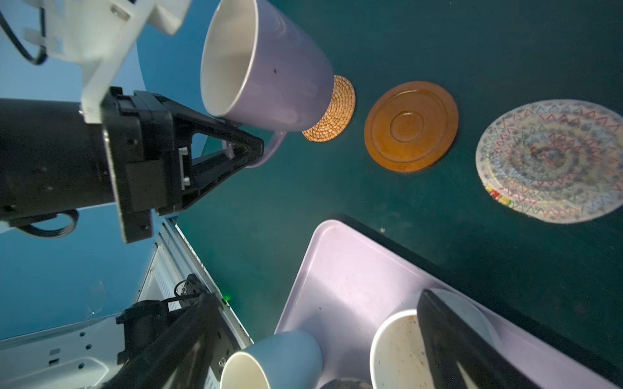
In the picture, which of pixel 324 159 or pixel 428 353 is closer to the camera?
pixel 428 353

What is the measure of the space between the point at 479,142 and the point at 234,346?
0.456m

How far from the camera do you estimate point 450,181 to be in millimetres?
245

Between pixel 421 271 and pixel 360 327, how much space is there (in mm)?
102

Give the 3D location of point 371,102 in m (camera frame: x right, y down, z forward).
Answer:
(0.084, -0.104, 0.317)

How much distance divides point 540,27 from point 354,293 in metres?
0.339

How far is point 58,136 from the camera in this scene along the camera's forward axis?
101 mm

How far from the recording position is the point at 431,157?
0.821ft

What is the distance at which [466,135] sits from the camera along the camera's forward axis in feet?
0.799

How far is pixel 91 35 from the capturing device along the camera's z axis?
107mm

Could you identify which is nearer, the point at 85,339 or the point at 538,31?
the point at 538,31

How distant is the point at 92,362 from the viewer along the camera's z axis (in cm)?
27.3

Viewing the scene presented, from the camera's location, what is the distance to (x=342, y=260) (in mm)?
297

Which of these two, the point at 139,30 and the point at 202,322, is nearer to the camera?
the point at 202,322

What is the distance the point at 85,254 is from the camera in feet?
1.692

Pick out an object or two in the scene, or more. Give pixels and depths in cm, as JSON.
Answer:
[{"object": "lilac mug", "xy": [269, 77], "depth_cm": 14.7}, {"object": "brown coaster", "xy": [411, 126], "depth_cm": 27.3}, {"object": "whitish coaster", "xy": [552, 161], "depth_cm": 19.7}, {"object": "tan coaster", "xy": [336, 111], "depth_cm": 34.1}, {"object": "tray", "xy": [336, 269], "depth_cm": 29.8}, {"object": "worktop", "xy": [505, 50], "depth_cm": 23.6}]

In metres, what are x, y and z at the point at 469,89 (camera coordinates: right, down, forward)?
(0.179, -0.096, 0.249)

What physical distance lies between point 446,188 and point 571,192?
93mm
